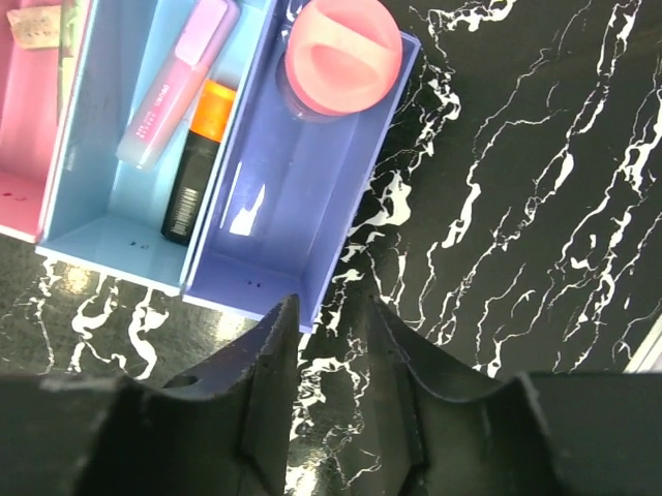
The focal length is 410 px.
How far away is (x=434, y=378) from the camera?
0.075 metres

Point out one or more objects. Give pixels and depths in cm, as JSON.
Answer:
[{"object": "purple-blue bin", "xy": [279, 258], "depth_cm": 29.3}, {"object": "orange-capped marker", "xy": [198, 165], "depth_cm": 25.7}, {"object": "pink marker", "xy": [176, 84], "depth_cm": 24.2}]

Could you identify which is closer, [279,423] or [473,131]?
[279,423]

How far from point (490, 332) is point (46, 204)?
31.7cm

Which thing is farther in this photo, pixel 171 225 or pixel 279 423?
pixel 171 225

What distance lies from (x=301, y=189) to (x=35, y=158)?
0.173 m

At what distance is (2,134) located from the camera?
0.253 m

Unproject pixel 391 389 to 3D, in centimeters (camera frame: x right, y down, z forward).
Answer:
(1.1, 2.6, 7.7)

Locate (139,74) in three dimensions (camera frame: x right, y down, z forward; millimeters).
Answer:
(-121, -110, 249)

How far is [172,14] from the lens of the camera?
9.54 inches

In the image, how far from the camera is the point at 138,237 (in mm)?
258

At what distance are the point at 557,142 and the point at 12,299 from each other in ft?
1.345

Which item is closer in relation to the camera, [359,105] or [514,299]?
[359,105]

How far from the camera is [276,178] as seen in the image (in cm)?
27.7

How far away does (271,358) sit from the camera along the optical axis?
0.089 meters

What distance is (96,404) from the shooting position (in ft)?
0.106

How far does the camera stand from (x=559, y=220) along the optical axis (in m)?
0.311

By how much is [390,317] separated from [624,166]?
287 mm
